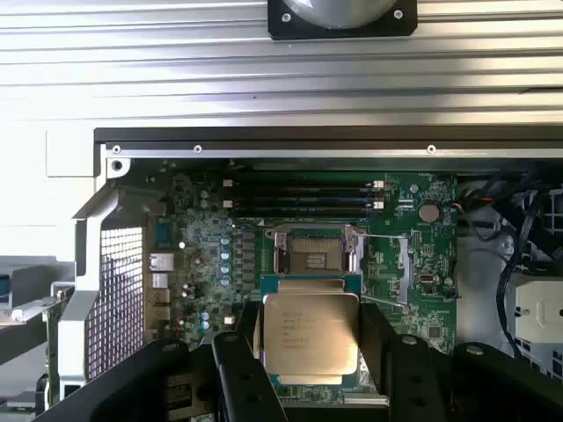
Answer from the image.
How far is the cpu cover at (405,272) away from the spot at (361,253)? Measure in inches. about 2.0 inches
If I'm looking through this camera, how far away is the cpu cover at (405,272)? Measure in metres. about 0.349 metres
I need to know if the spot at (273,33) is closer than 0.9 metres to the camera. yes
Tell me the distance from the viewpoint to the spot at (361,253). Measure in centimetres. about 34.0 centimetres
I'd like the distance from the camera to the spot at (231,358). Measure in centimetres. about 9.1 centimetres
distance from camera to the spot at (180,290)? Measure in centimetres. about 35.5 centimetres
